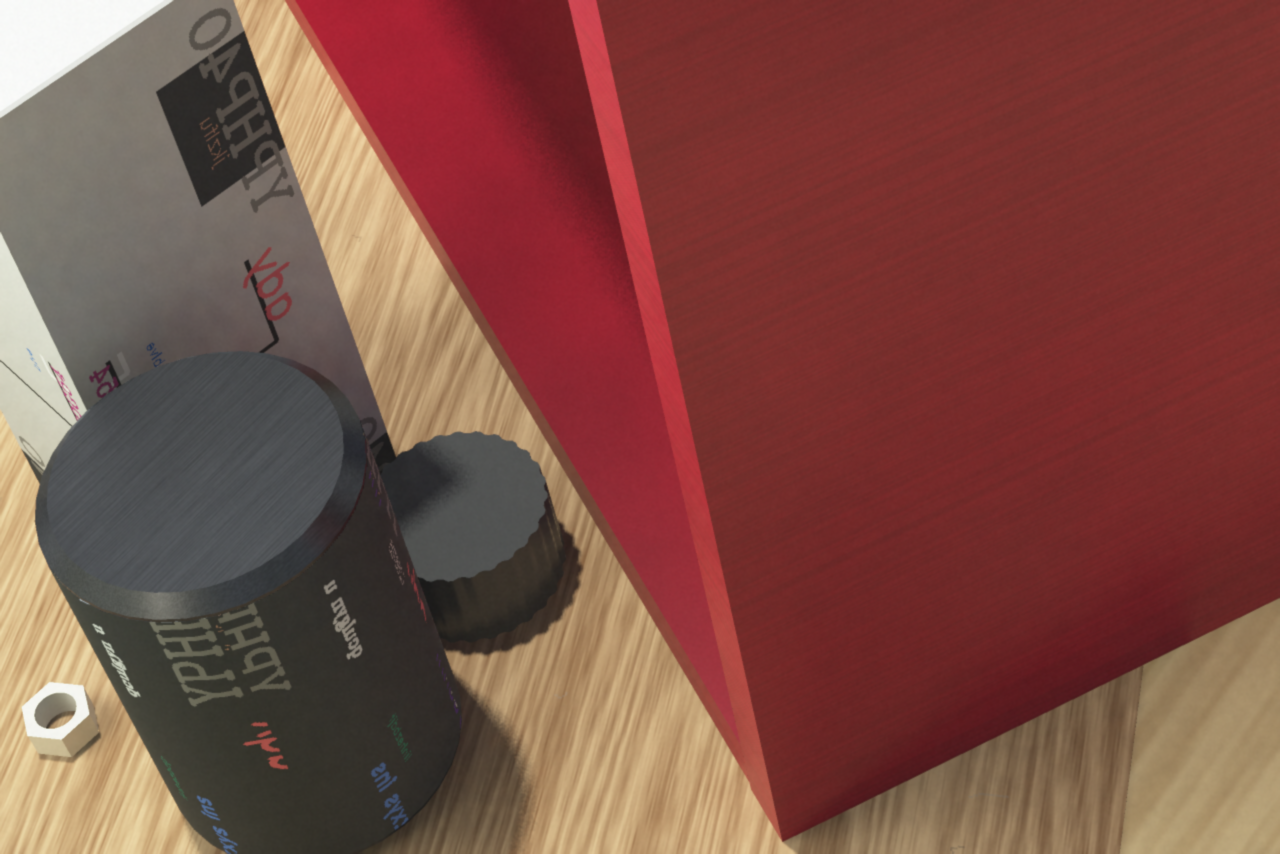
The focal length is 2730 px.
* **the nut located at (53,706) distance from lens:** 0.690 m
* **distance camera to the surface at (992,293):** 0.531 m
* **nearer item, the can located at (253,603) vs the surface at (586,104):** the can located at (253,603)
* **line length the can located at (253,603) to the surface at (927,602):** 0.145 m
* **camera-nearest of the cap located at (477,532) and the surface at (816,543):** the surface at (816,543)
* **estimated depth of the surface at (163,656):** 0.583 m
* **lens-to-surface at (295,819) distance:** 0.632 m
